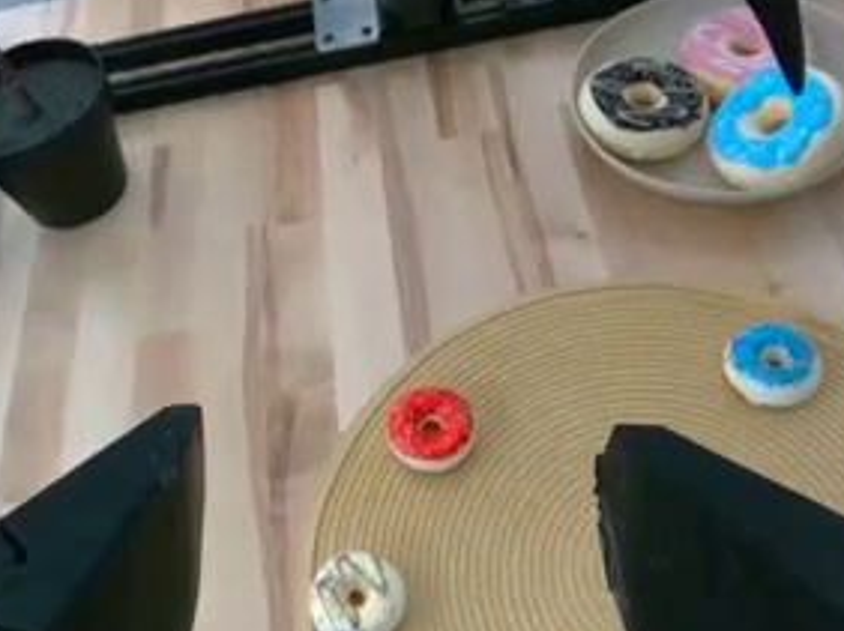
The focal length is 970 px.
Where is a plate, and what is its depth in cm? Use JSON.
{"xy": [650, 31], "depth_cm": 68.6}
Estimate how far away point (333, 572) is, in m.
0.506
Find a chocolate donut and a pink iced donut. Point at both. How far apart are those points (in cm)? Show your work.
Chocolate donut: pixel (644, 100), depth ≈ 63.9 cm
Pink iced donut: pixel (722, 49), depth ≈ 65.0 cm
Gap across the image ≈ 6.7 cm
Depth gap = 65.0 - 63.9 = 1.1 cm
Total distance = √(gap across the image² + depth gap²) = √(6.7² + 1.1²) = 6.8 cm
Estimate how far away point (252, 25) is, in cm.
80.9
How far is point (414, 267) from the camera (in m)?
0.638
